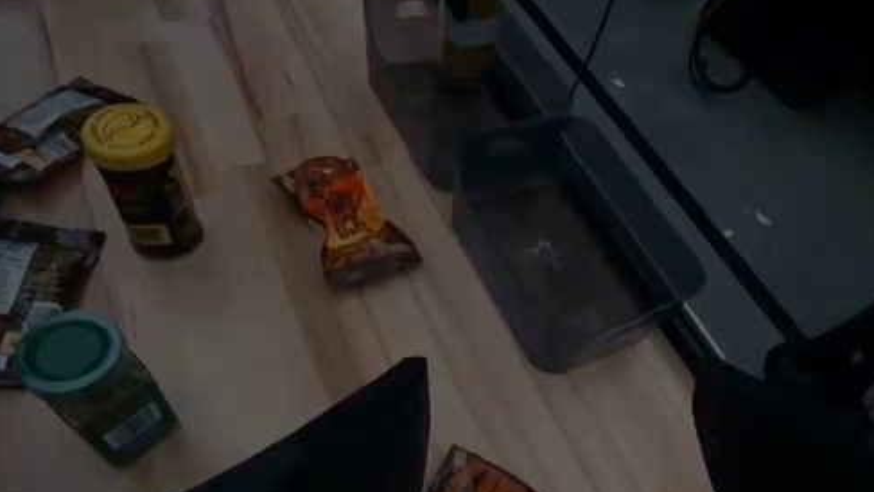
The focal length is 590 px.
Input: Rotate this picture by 180°. Which side is the orange packet at 368,250 on relative to the green-lidded jar at 81,369, left or right?
[A] right
[B] left
Output: [B]
Input: Which direction word would mislead someone about where the yellow-lidded jar at 128,137 is relative to the orange packet at 368,250, left or right?
[A] left
[B] right
Output: [B]
Input: With view-space z negative in front of the camera, would the orange packet at 368,250 or the green-lidded jar at 81,369 have a z of smaller magnitude? Pick the orange packet at 368,250 or the green-lidded jar at 81,369.
[A] the orange packet
[B] the green-lidded jar
Output: [B]
Input: If two balls were rolled at equal speed straight from the camera, one to the green-lidded jar at 81,369 and one to the orange packet at 368,250, which object would be hit first, the orange packet at 368,250 or the green-lidded jar at 81,369?
[A] the green-lidded jar
[B] the orange packet
Output: [A]
